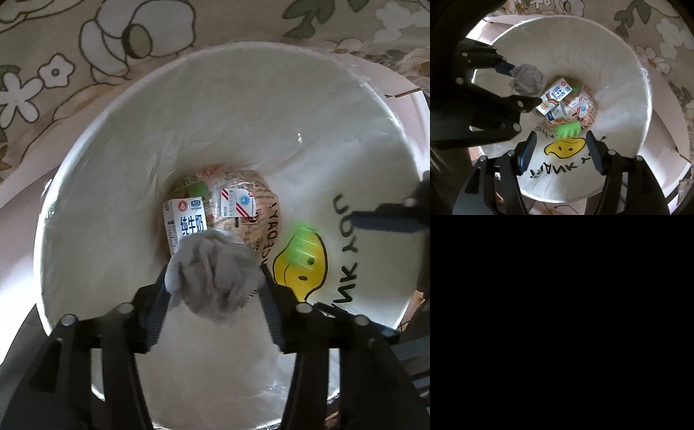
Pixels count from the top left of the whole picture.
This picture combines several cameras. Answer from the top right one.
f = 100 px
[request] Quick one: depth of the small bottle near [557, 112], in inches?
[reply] 12.8 inches.
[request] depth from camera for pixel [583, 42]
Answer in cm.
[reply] 10.9 centimeters.
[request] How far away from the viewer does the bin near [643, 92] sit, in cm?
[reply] 7.1 centimeters.
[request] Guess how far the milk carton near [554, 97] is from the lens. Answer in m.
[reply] 0.306 meters.
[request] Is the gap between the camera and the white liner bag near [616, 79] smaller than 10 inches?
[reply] Yes.
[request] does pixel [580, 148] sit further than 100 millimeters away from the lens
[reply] Yes.
